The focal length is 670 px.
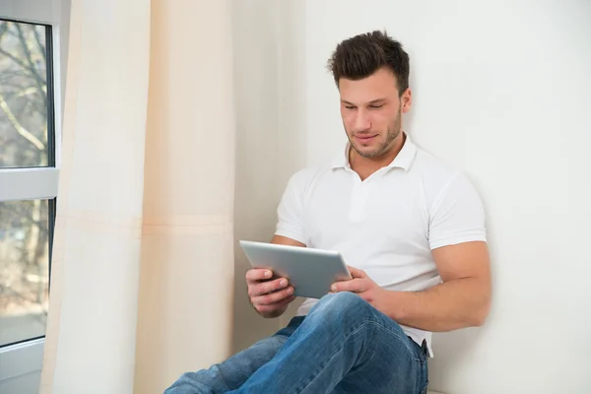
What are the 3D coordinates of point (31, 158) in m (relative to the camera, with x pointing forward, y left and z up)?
(1.70, 0.67, 0.10)

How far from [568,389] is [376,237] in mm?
558

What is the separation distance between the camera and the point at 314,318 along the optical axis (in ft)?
4.13

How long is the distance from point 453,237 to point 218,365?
0.61 meters

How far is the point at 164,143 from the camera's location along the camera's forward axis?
1560 mm

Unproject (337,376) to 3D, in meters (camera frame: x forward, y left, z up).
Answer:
(1.26, -0.08, -0.34)

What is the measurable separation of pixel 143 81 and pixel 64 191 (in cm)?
30

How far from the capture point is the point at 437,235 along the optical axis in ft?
5.14

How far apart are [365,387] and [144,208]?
0.65m

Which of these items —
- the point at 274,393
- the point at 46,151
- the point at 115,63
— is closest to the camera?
the point at 274,393

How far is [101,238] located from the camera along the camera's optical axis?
1.46 meters

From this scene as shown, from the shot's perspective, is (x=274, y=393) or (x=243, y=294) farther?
(x=243, y=294)

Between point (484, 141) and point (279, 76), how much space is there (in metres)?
0.70

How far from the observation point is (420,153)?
1.69 metres

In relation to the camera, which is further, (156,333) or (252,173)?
(252,173)

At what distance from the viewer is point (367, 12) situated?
1.83m

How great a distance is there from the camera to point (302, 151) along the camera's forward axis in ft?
6.62

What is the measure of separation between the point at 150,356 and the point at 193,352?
10 cm

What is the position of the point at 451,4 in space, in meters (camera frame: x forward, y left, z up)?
(1.66, -0.39, 0.48)

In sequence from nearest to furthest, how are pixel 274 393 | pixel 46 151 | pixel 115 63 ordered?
1. pixel 274 393
2. pixel 115 63
3. pixel 46 151

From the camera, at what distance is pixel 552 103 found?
153cm

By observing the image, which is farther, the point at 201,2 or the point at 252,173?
the point at 252,173

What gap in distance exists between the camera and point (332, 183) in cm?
176
